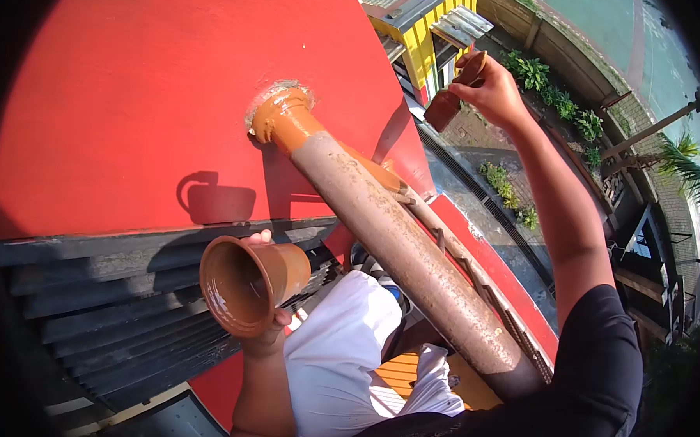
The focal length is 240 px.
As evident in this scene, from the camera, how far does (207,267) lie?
0.192m

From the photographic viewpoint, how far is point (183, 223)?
0.250 metres

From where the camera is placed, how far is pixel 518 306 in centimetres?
55.7

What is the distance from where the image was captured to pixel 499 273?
59.0 cm

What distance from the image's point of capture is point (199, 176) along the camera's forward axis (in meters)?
0.218

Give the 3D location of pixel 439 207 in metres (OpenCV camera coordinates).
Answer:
(0.250, -0.031, 0.641)

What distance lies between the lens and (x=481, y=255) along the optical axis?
60.9cm

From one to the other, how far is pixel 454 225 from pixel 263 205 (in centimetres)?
50.2

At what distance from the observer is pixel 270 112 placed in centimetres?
19.8

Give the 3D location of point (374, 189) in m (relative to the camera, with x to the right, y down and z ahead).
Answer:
(0.019, -0.023, 0.183)

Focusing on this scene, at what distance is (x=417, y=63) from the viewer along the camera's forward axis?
3.375m

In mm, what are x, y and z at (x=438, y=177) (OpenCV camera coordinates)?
(2078, -972, 5358)

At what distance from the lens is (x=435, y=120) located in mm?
390
